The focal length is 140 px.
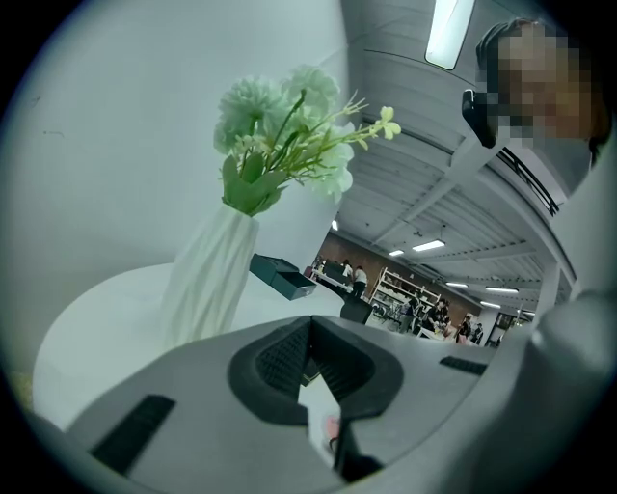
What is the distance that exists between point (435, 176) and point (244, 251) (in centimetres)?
243.2

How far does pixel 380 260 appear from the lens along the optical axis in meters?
4.572

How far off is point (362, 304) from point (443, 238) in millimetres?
2700

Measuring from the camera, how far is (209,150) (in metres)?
0.314

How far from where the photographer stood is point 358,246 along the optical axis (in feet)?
15.872

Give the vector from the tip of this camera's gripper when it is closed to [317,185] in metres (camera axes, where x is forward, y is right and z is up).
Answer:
(0.020, 0.001, 0.110)

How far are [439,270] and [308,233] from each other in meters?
4.964

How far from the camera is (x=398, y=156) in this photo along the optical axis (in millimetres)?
1604

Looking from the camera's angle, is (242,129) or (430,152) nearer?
(242,129)

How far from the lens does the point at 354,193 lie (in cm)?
313.8

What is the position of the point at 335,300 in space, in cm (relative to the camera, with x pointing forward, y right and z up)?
(81.5, 15.8, -31.8)

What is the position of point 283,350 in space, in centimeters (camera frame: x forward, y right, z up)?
(7.3, -1.4, -6.0)

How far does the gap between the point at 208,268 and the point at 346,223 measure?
17.448 ft

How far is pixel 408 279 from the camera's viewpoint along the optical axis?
419.5 cm

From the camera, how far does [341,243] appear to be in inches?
196.31

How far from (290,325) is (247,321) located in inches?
10.35

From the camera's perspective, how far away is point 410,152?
122.2cm

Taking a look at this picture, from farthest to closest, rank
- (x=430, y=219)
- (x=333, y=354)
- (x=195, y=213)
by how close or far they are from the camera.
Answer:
1. (x=430, y=219)
2. (x=195, y=213)
3. (x=333, y=354)

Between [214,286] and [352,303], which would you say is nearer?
[214,286]

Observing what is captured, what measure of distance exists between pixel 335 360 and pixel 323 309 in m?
0.562

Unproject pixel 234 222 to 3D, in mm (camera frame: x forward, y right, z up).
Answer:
(101, -54, 18)

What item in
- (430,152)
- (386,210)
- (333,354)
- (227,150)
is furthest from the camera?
(386,210)

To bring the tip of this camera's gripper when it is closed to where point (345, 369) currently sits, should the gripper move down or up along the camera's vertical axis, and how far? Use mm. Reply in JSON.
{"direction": "down", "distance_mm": 18}

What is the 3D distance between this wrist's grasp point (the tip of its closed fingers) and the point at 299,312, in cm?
39.7

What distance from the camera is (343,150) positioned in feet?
0.329

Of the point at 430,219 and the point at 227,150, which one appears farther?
the point at 430,219

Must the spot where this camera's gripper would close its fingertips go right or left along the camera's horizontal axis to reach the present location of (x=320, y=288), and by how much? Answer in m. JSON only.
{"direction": "right", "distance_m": 0.074}
